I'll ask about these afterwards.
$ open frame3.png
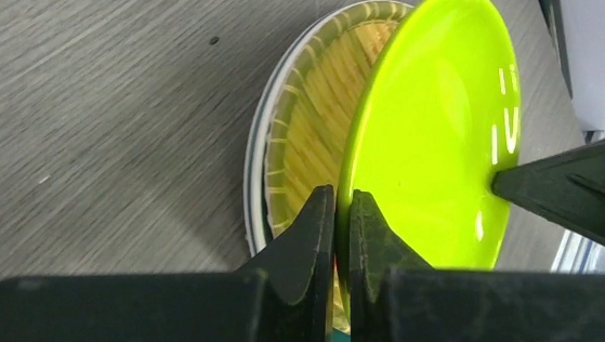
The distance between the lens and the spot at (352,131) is 0.130 m.
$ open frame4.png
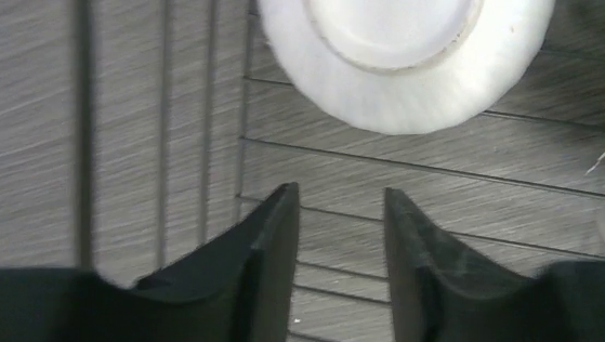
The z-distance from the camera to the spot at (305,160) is 0.254 m.
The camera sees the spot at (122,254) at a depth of 0.303 m.
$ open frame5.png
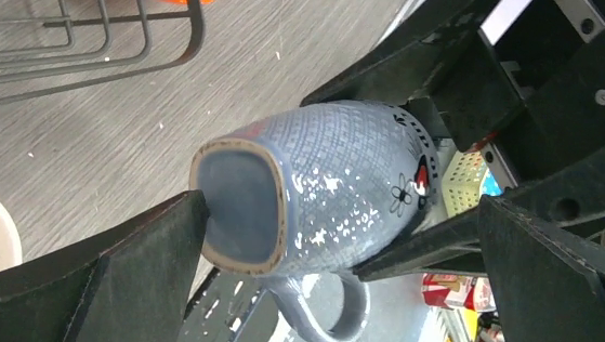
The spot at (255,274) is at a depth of 0.151 m.
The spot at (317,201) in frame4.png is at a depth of 0.259 m.
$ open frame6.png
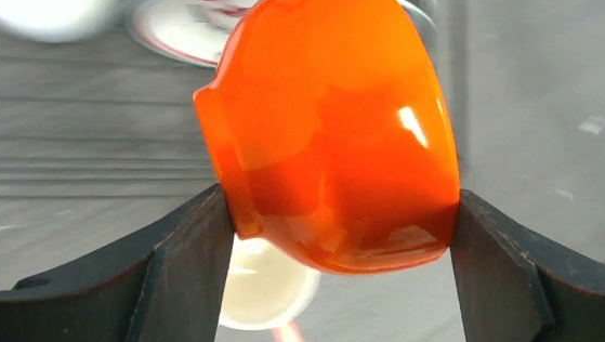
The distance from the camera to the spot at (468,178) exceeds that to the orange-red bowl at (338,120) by 0.352 m.
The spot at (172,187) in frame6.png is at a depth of 0.413 m.
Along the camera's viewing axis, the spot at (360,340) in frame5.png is 0.639 m out.
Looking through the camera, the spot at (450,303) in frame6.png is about 0.469 m away.
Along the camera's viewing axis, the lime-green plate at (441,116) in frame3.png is 0.194 m out.
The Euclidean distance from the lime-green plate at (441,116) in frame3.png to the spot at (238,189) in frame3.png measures 0.101 m.
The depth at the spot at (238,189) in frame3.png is 0.229 m.
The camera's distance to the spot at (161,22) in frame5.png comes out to 0.369 m.
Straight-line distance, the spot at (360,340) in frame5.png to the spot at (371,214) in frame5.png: 0.525 m.
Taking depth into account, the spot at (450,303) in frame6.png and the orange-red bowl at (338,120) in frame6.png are 0.405 m apart.
